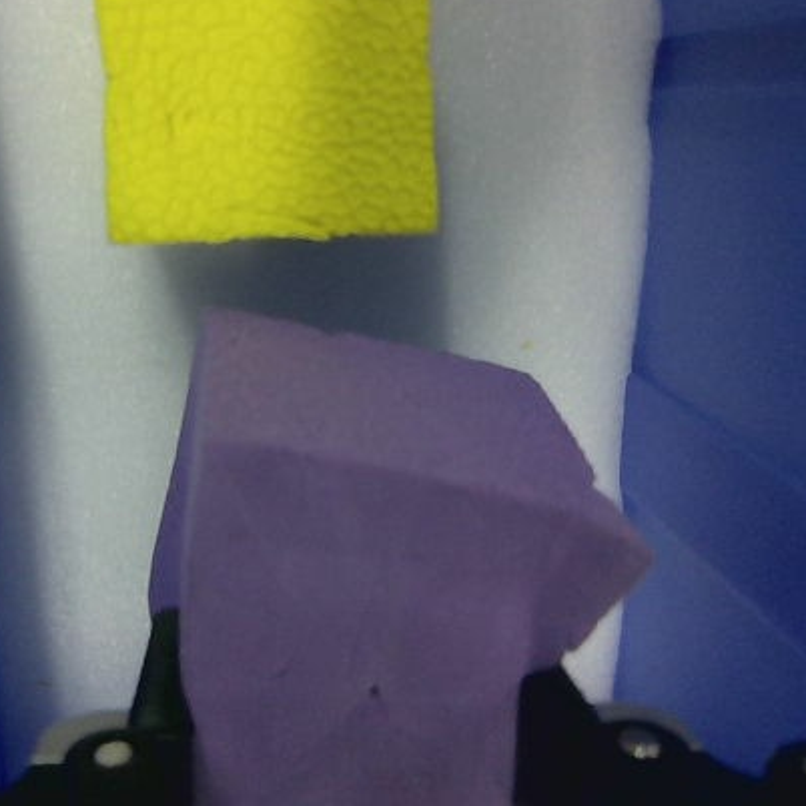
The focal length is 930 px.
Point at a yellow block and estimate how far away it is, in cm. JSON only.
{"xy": [263, 5], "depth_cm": 15.3}
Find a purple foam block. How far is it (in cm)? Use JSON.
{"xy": [387, 544], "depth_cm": 12.6}
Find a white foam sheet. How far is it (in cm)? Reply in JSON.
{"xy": [75, 323], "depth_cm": 22.7}
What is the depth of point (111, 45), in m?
0.15
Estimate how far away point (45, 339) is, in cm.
22.7
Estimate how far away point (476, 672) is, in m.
0.12
